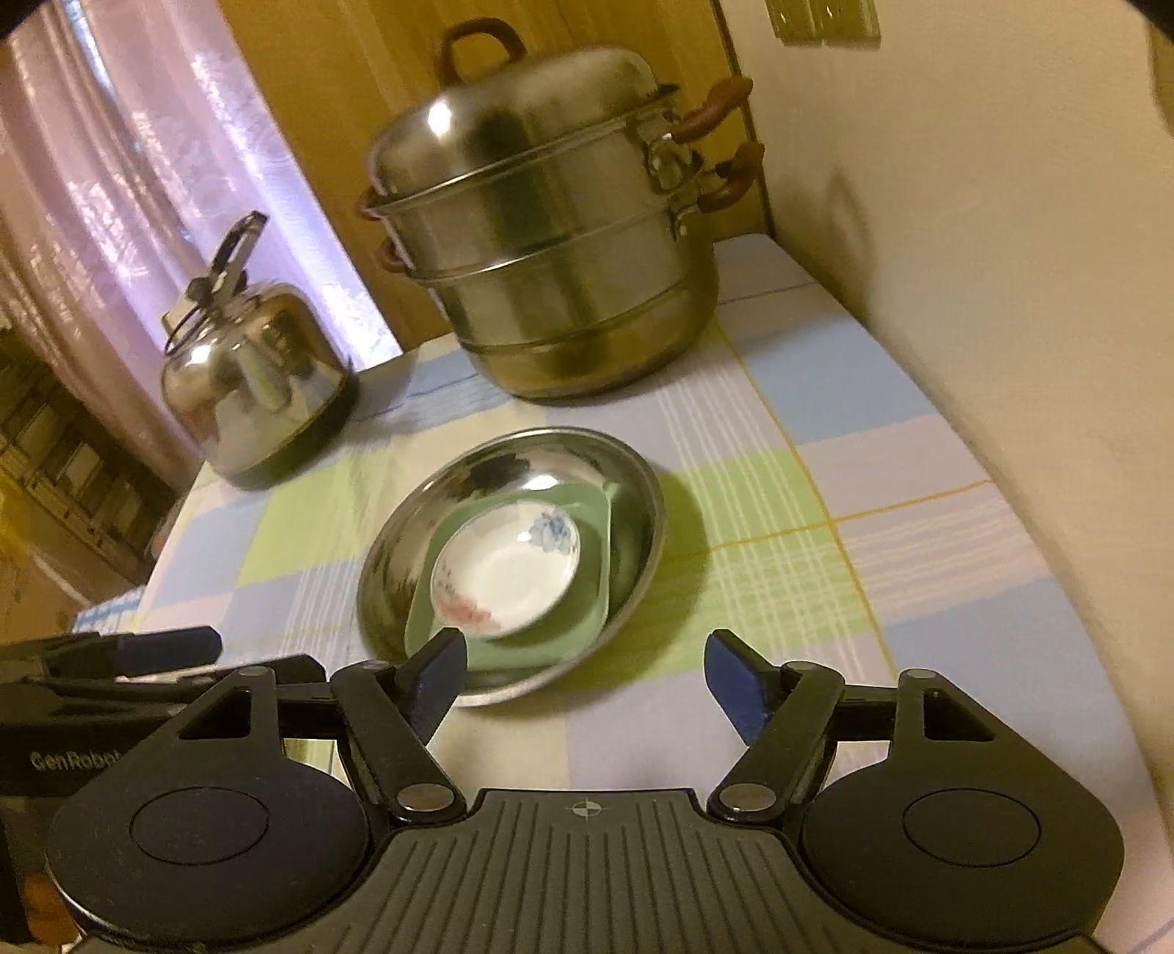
Input: What distance separates the shiny kettle from the camera? Tell me briefly.
Output: 45.7 centimeters from the camera.
Input: For a two-finger grasp, how wide is the white saucer? Tell me briefly.
Output: It measures about 10.3 centimeters.
Input: Give the depth of the white saucer relative to the camera. Tell me briefly.
Output: Close to 35.9 centimeters.
